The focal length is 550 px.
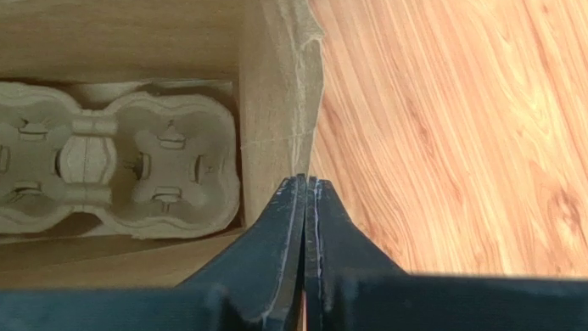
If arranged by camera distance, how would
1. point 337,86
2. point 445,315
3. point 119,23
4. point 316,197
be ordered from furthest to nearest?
point 337,86, point 119,23, point 316,197, point 445,315

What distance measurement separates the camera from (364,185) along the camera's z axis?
1.565 feet

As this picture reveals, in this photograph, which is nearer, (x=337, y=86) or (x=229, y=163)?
(x=229, y=163)

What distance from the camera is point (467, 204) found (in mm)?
494

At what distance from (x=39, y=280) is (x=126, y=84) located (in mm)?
141

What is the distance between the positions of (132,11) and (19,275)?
0.654 ft

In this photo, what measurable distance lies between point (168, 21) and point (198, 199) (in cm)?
17.2

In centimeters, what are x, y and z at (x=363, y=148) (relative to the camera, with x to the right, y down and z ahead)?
(6.1, -1.5, 47.8)

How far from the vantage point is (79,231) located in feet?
1.300

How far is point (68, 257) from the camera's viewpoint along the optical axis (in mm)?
369

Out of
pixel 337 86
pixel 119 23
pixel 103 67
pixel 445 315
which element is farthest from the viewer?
pixel 337 86

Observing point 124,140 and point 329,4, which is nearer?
point 124,140

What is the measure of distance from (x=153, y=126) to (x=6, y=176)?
0.337 feet

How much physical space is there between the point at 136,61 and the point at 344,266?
27.0 cm

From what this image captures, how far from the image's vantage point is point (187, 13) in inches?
9.38

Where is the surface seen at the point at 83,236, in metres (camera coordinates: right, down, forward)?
(-0.150, 0.050, 0.396)

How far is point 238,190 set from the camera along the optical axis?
1.296 ft

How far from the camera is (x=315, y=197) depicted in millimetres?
126

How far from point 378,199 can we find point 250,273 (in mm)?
402

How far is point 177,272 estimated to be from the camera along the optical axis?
34.2cm

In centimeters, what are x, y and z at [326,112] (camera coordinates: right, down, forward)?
(2.8, -4.7, 47.3)

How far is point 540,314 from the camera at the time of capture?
1.31 inches

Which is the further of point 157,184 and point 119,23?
point 157,184
